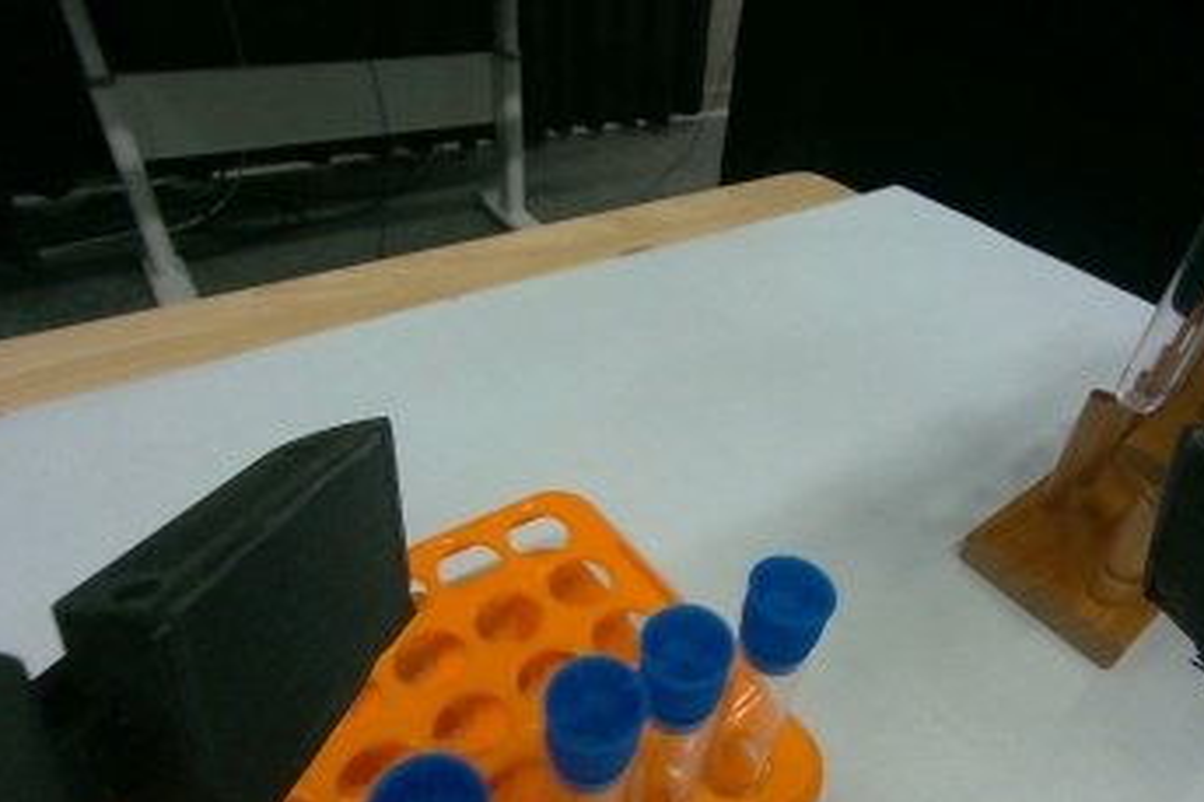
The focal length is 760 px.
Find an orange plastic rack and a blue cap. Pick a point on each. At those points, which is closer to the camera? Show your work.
Orange plastic rack: at (537, 586), depth ~ 21.4 cm
Blue cap: at (789, 597), depth ~ 13.8 cm
Depths: 13.8 < 21.4
Closer: blue cap
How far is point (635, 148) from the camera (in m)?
2.375
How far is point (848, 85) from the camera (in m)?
1.258
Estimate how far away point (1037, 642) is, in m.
0.281
